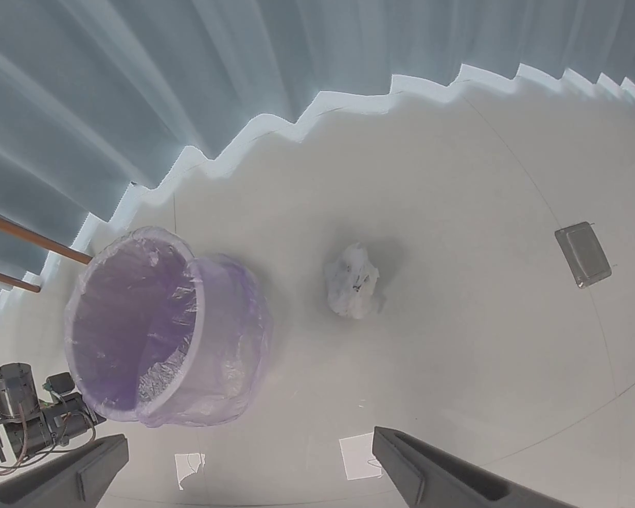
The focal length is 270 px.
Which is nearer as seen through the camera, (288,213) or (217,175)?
(288,213)

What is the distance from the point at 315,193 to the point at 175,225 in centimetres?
34.9

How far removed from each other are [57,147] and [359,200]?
0.70 metres

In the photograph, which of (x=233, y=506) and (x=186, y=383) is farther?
(x=233, y=506)

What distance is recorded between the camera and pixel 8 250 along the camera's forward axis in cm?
49.2

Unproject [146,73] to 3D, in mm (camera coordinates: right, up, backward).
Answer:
(-289, 356, -393)

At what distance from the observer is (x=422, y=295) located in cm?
45.2

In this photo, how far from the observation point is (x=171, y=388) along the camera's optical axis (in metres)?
0.20

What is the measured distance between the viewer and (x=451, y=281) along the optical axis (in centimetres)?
45.6

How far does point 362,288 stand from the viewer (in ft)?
1.32

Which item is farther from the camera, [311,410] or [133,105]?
[133,105]

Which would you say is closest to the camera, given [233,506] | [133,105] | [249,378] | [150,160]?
[249,378]

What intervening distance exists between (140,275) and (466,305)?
1.704 feet

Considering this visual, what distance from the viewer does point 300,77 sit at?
1.885 ft

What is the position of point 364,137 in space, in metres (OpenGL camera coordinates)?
(0.114, 0.272, -0.626)

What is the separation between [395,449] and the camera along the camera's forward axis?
77 mm

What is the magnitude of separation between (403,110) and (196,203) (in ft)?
1.84

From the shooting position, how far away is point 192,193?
640 mm

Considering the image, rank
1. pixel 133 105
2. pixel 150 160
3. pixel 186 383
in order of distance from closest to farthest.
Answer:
pixel 186 383 < pixel 133 105 < pixel 150 160

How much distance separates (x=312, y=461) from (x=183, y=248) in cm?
37.9

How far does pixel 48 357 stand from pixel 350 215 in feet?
3.09

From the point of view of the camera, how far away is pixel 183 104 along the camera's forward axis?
1.561 ft

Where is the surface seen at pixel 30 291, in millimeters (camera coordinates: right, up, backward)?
(-997, -80, -584)
